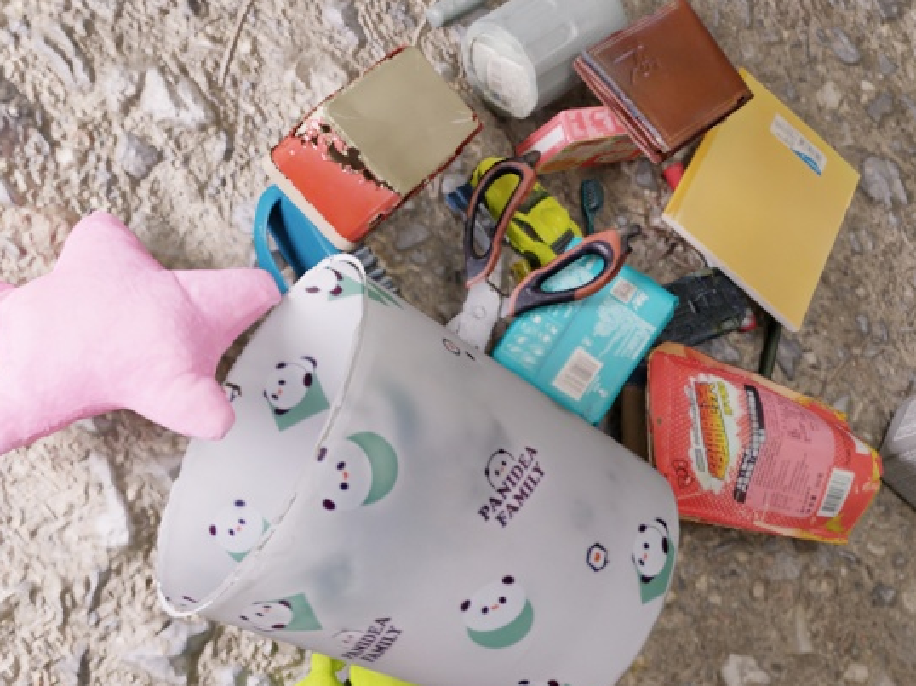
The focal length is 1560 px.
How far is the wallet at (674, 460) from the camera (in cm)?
115.9
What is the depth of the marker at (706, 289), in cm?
125.0
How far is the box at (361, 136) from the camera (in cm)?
105.3
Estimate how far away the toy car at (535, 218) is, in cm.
116.2
